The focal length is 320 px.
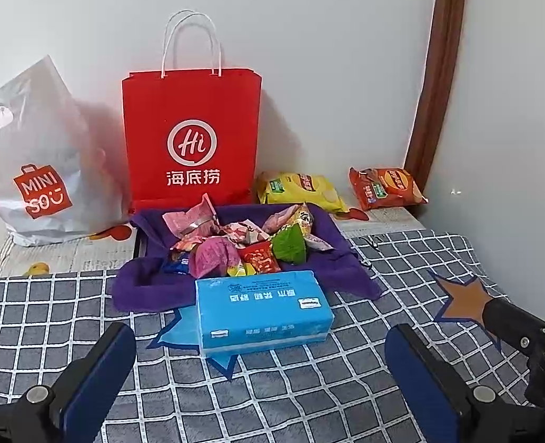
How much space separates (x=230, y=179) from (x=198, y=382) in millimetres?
362

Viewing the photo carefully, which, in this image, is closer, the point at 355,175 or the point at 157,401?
the point at 157,401

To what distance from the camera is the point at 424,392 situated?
0.077 meters

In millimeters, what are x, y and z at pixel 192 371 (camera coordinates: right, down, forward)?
(-90, 171, 335)

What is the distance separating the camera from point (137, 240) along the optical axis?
0.494 metres

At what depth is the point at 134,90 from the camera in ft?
1.469

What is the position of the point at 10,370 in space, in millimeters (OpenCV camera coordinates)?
(-326, 183, 272)

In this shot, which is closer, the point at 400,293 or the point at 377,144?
the point at 400,293

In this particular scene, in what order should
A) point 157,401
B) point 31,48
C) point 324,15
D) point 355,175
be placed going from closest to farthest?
1. point 157,401
2. point 31,48
3. point 324,15
4. point 355,175

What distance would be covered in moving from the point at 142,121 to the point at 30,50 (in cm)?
29.5

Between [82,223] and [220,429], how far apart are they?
0.418 meters

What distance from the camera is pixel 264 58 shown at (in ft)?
1.926

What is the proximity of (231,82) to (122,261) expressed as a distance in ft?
1.105

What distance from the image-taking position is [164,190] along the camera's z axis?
560 mm

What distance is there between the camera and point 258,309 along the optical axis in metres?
0.357

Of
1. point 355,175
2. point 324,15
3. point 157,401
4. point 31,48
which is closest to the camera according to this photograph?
point 157,401

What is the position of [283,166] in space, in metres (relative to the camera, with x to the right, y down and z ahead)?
(0.025, -0.126, 0.732)

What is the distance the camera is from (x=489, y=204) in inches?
24.02

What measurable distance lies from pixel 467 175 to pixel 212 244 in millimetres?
612

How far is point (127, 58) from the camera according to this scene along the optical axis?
0.502 m

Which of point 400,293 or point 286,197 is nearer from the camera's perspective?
point 400,293

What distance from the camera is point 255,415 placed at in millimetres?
294

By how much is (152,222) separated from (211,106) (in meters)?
0.225
